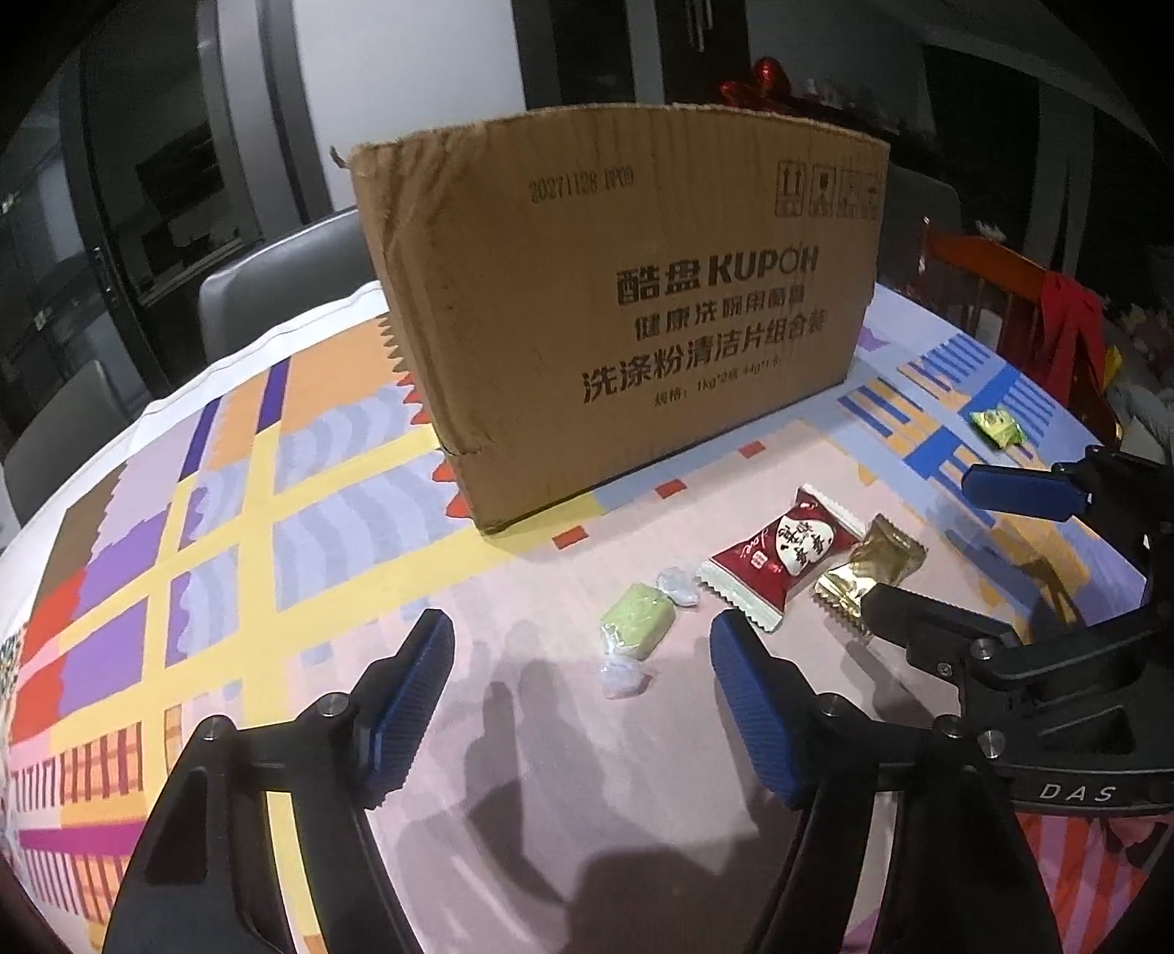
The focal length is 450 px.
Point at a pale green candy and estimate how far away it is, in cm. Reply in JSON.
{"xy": [642, 617], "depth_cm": 14.5}
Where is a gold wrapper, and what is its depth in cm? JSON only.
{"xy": [886, 555], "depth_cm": 14.6}
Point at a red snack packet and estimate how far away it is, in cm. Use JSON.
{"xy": [752, 574], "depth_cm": 14.8}
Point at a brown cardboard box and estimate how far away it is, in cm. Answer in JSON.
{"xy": [609, 286], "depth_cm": 13.1}
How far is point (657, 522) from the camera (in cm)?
18.4
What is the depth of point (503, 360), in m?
0.13
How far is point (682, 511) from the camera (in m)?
0.19
